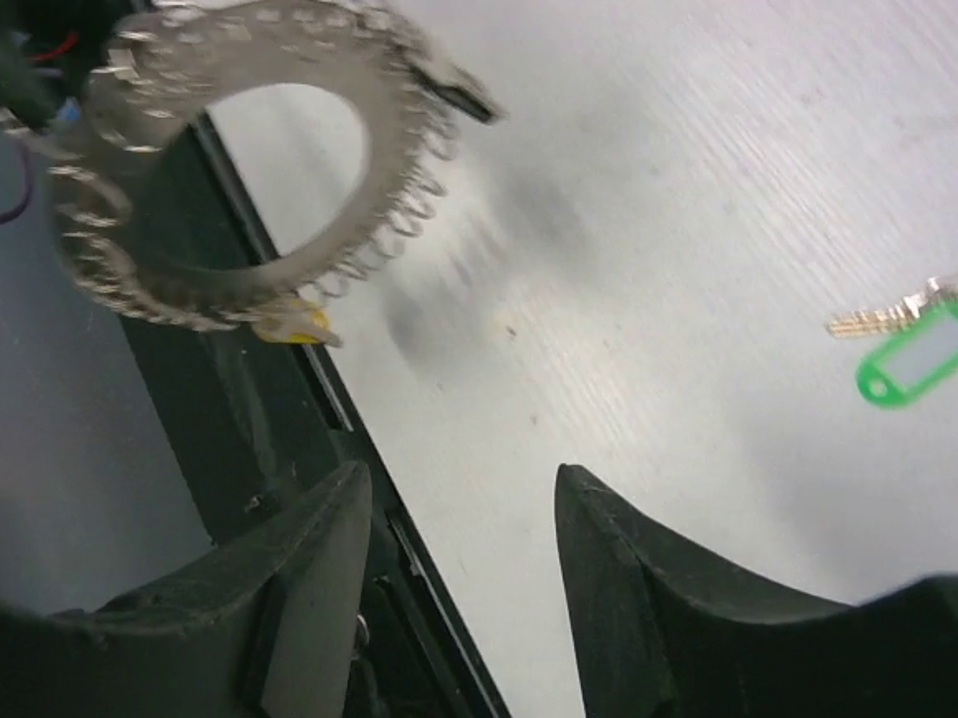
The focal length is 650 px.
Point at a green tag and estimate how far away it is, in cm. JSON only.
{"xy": [927, 351], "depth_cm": 24.4}
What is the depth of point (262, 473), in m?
0.422
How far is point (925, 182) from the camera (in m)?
0.244
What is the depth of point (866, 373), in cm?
25.4
